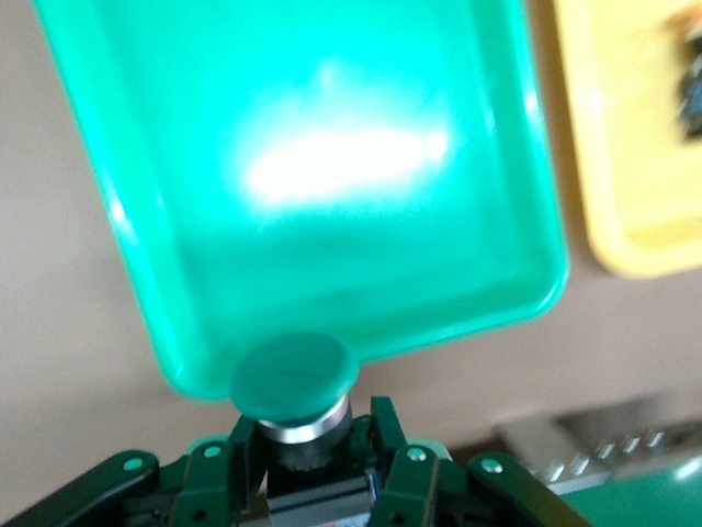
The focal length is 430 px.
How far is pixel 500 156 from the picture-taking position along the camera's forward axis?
0.264 metres

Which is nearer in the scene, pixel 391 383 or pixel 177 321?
pixel 177 321

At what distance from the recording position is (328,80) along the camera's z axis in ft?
0.838

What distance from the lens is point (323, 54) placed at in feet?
0.829

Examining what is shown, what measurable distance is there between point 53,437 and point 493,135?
34.7 cm

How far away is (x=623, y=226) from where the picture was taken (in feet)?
0.905

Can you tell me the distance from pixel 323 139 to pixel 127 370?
195mm

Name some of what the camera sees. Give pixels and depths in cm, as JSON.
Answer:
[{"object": "green-capped button", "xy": [292, 379], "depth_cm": 13.0}]

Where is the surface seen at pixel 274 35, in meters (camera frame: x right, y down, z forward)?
(-0.047, -0.136, 0.250)

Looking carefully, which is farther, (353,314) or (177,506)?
(353,314)

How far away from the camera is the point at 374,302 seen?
27.6 cm

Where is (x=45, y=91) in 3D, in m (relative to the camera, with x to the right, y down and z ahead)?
(-0.183, -0.103, 0.249)

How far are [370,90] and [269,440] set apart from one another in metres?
0.208

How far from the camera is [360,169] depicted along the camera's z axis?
0.264 m

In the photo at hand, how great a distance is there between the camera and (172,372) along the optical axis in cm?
25.3

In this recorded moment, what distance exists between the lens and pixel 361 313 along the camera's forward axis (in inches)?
10.89

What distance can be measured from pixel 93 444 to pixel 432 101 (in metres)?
0.314

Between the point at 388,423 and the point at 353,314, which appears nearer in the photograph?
the point at 388,423
